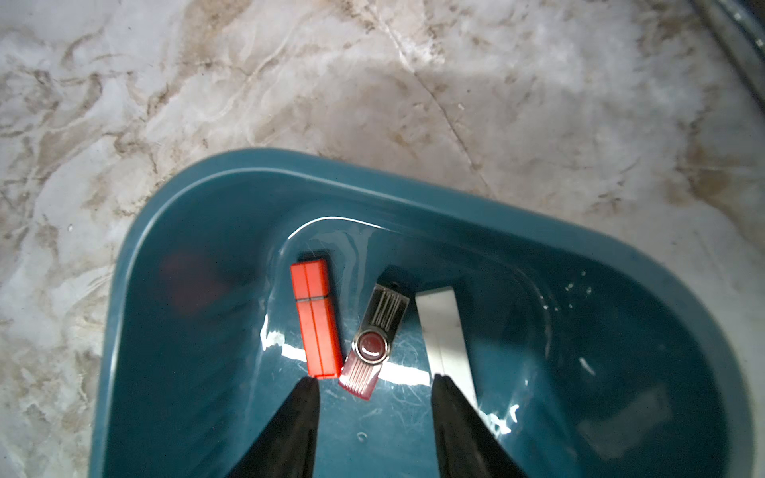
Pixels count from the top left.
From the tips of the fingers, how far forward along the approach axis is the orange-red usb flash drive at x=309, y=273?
45 mm.

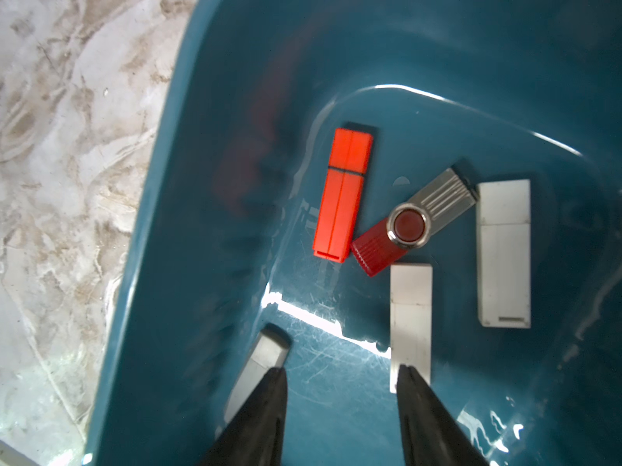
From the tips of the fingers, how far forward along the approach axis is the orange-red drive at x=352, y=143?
55 mm.

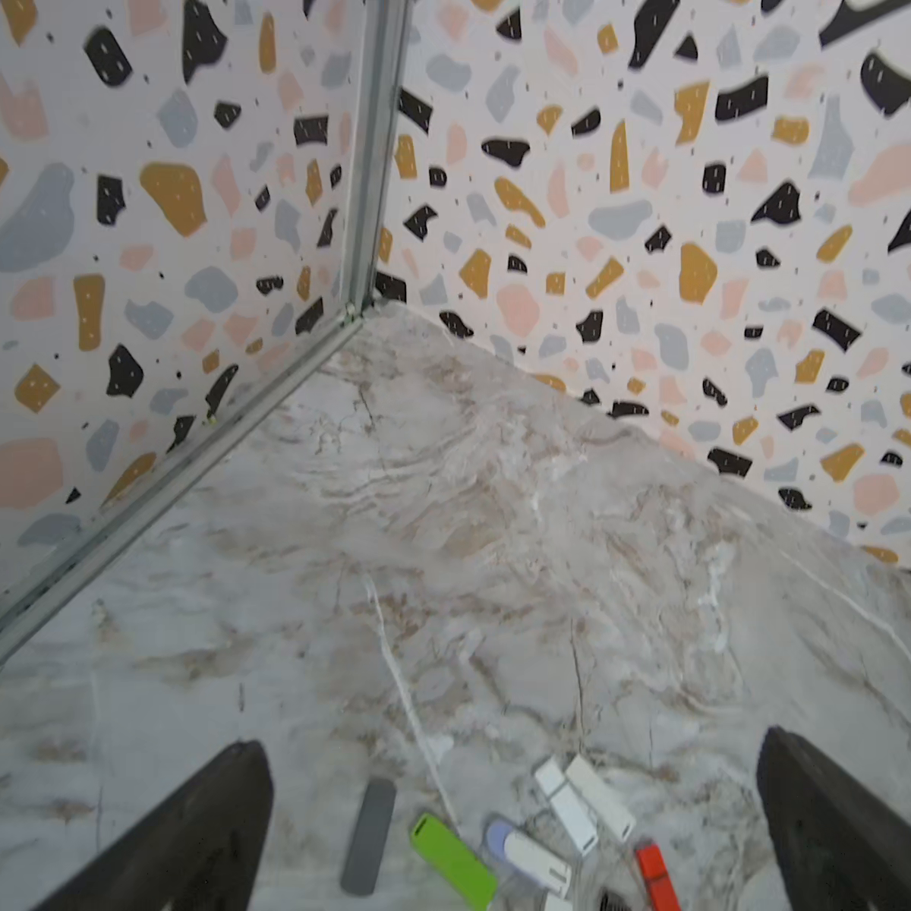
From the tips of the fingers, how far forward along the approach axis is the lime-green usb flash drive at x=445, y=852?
113 mm.

